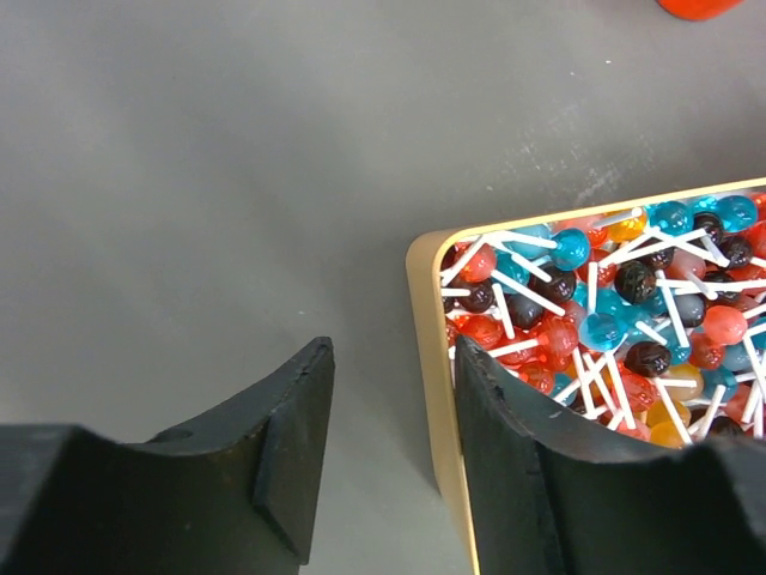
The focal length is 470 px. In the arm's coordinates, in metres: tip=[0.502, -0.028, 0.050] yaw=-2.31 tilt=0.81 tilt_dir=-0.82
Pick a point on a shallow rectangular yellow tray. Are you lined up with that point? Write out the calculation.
Shallow rectangular yellow tray: pixel (426, 262)
Spot straight below the gripper: (386, 333)
Error right in the picture ≈ 0.010 m
Error up in the picture ≈ 0.026 m
Picture right, in the arm's axes = (cos(yaw), sin(yaw)) = (cos(-2.31), sin(-2.31)) = (-0.674, -0.739)
Picture up, in the arm's axes = (-sin(yaw), cos(yaw)) = (0.739, -0.674)
Move = error right × picture right + error up × picture up = 0.010 × (-0.674, -0.739) + 0.026 × (0.739, -0.674) = (0.012, -0.025) m
New position = tip + move = (0.502, -0.028) + (0.012, -0.025) = (0.514, -0.053) m
Length of the move = √(0.012² + (-0.025)²) = 0.028 m
Lined up (within 0.02 m)? 0.028 ≥ 0.02, so no
